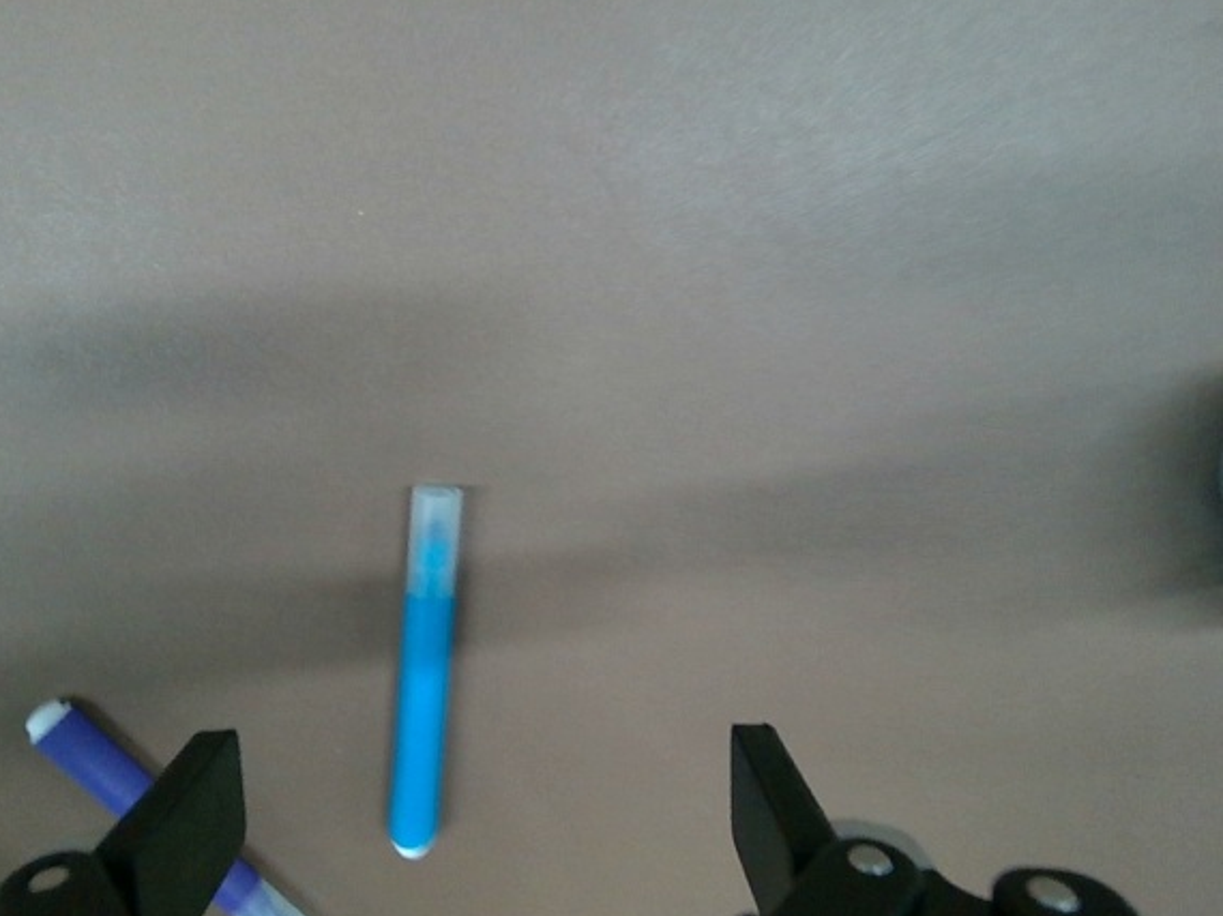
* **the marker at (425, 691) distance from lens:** 0.274 metres.
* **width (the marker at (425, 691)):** 0.018 metres.
